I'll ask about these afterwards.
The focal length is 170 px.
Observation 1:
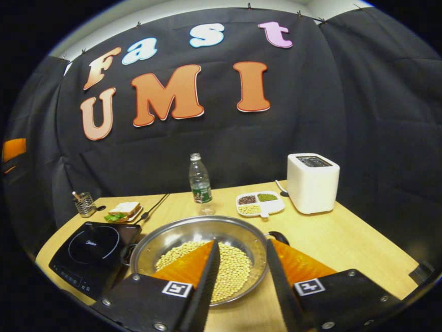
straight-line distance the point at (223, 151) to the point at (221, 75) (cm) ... 42.8
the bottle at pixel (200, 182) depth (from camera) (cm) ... 50.0
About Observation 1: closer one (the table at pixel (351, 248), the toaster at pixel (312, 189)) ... table
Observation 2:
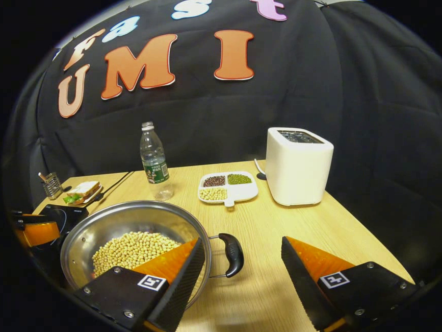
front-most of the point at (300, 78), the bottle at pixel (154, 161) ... bottle at pixel (154, 161)
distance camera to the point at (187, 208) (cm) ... 39.1
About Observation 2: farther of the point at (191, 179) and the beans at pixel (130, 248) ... point at (191, 179)
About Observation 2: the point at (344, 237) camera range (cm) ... 22.1
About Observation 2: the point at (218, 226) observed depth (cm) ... 31.9
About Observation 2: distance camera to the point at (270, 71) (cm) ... 55.7
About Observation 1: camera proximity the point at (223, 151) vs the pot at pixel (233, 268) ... pot at pixel (233, 268)
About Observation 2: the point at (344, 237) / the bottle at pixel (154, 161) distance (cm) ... 47.0
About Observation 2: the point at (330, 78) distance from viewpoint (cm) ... 55.0
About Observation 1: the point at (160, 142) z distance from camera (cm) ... 75.7
